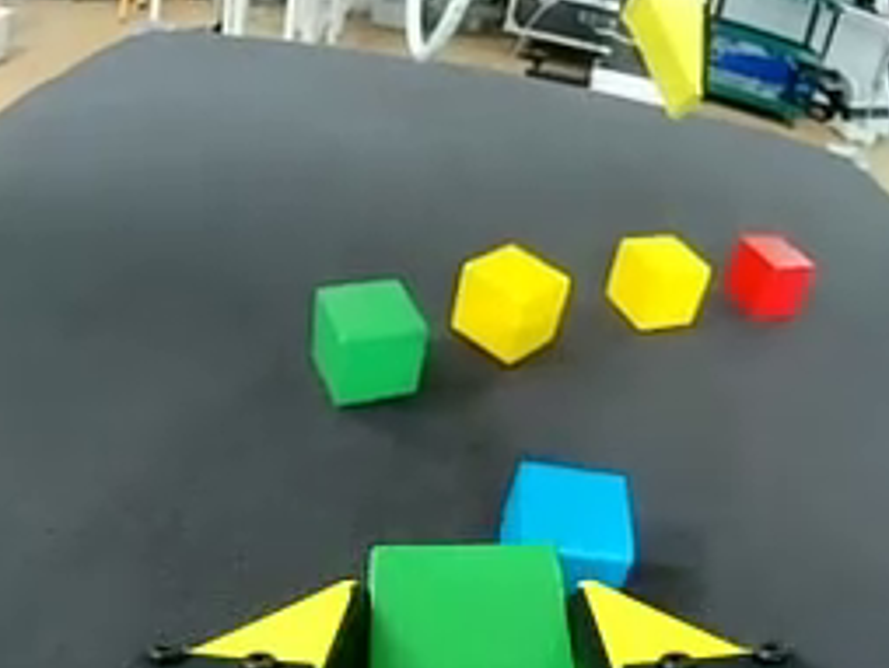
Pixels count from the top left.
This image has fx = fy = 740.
Comparing how far the yellow cube near <509, 306> and the blue cube near <568, 508> are from the camera, the farther is the yellow cube.
The real width of the yellow cube near <509, 306> is roughly 44mm.
The depth at the green cube near <467, 620> is 98mm.
The direct distance between the yellow cube near <509, 306> and the red cube near <771, 278> works out to 144mm.
